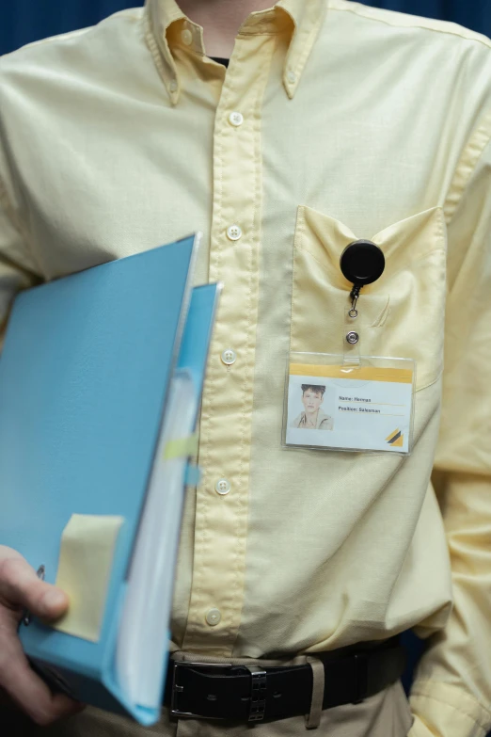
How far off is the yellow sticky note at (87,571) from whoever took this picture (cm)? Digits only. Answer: 73.2
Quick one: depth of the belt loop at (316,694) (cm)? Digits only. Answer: 96.0
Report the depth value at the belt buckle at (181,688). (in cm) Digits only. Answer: 94.1
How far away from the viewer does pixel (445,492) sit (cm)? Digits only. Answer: 110.6
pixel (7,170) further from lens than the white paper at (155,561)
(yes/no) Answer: yes
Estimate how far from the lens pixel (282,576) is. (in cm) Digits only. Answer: 95.1
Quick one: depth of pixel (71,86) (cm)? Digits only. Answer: 102.0
